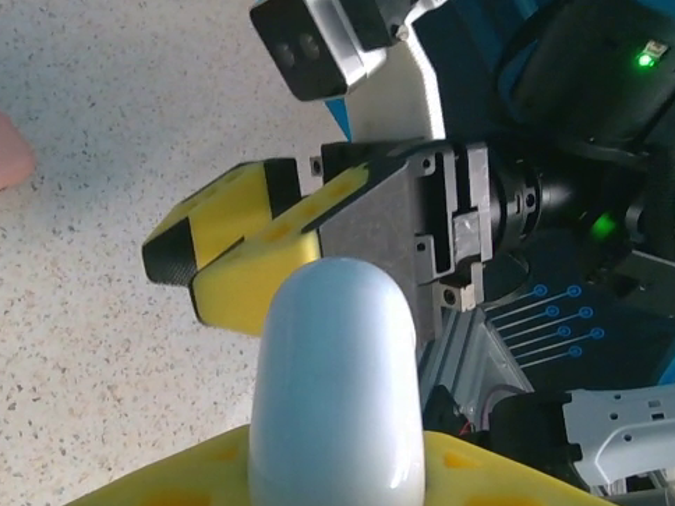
Operator: farther from camera: pixel x=373, y=180 or pixel x=108, y=464?
Robot: Pixel x=108, y=464
Operator: Checking: how far is pixel x=656, y=209 from my camera right now? (Unit: inches)
Robot: Around 8.9 in
Operator: So how far away from us is the smooth white charging case located at x=336, y=403 in this picture? (Unit: inches)
Robot: Around 2.3 in
Operator: Range to pixel x=117, y=365? (Unit: inches)
Robot: Around 12.5 in
Operator: Measure pixel x=656, y=209 to the smooth white charging case located at x=336, y=403, straight line. (Unit: inches)
Robot: Around 8.6 in
